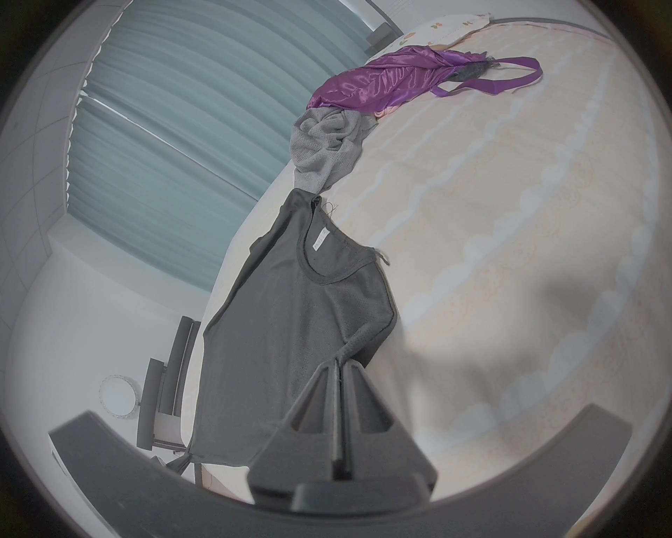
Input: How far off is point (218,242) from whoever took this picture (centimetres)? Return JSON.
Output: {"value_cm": 176.8}
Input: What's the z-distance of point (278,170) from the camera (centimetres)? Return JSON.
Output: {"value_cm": 138.8}
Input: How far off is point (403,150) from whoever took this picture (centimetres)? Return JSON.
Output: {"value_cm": 20.0}
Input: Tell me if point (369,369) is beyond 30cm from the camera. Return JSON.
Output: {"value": false}
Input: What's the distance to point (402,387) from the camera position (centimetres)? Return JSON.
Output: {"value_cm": 9.5}
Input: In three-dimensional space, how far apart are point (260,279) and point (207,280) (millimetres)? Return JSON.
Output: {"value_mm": 2362}
